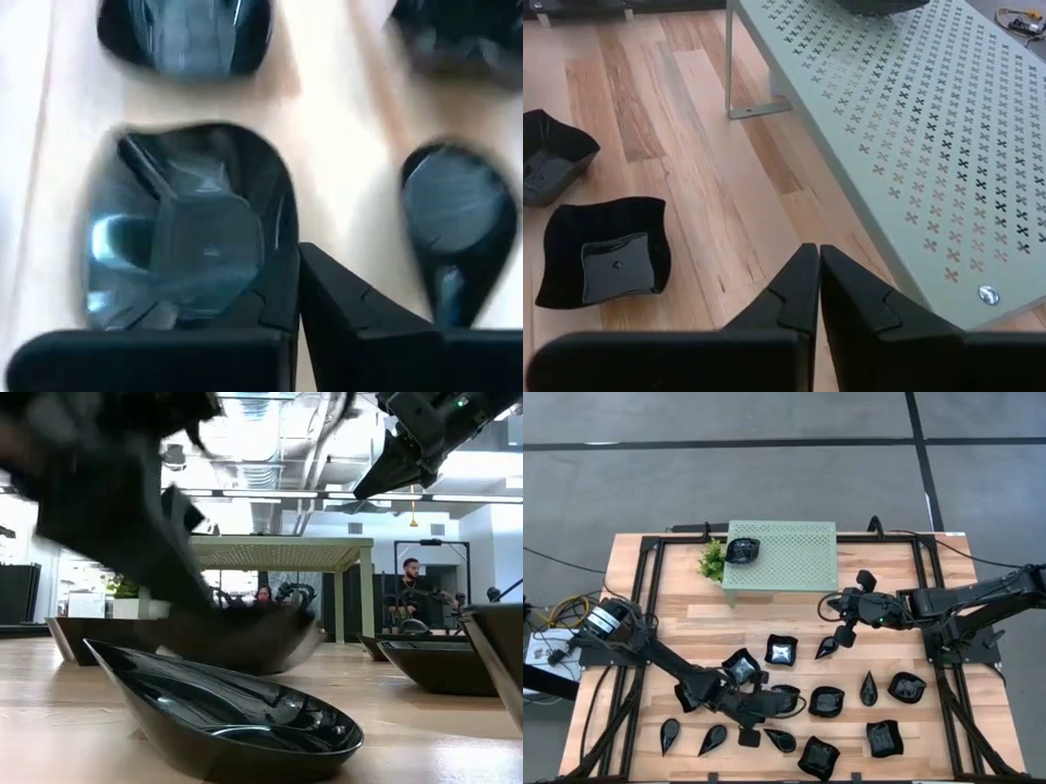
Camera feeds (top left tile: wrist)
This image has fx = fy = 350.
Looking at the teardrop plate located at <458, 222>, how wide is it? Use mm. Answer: 43 millimeters.
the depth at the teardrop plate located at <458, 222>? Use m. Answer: 0.141 meters.
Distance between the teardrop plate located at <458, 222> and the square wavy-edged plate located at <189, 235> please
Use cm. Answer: 10.9 centimeters.
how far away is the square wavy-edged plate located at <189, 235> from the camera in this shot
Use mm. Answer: 145 millimeters.
